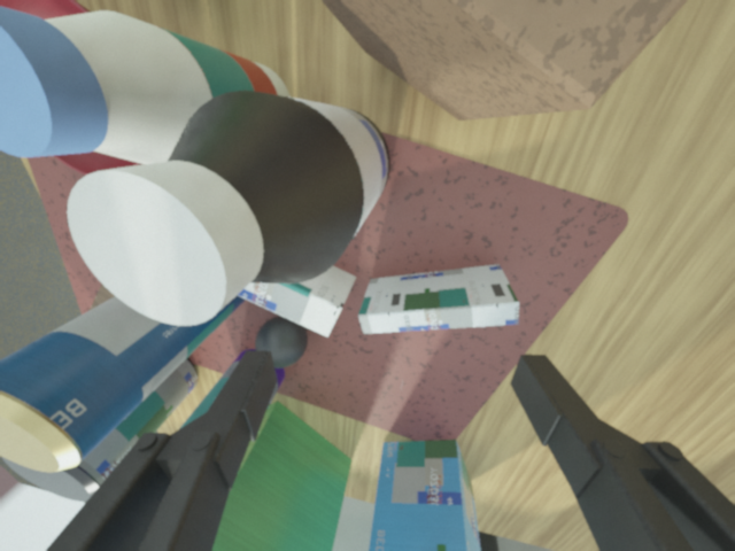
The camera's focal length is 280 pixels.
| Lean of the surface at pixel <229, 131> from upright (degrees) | 31 deg |
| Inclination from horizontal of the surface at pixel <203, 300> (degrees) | 0 deg |
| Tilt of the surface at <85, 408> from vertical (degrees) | 0 deg |
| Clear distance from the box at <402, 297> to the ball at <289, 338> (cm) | 6.1 cm |
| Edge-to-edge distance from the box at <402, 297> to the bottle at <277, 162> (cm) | 5.0 cm |
